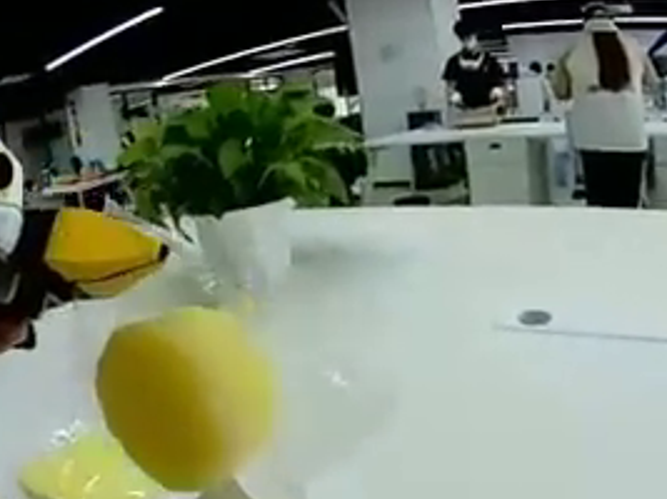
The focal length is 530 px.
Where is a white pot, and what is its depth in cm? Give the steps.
Position in the image: (241, 243)
Opposite edges: (206, 261), (292, 244)
Span in the image = √((292 - 206)² + (261 - 244)²) = 88 px
Physical span ≈ 13.8 cm
Depth = focal length × physical span / span in the image = 530 × 13.8 / 88 = 83.1 cm
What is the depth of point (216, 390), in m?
0.178
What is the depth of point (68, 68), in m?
5.635
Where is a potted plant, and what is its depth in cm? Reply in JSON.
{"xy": [231, 163], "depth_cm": 67.9}
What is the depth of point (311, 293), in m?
0.758
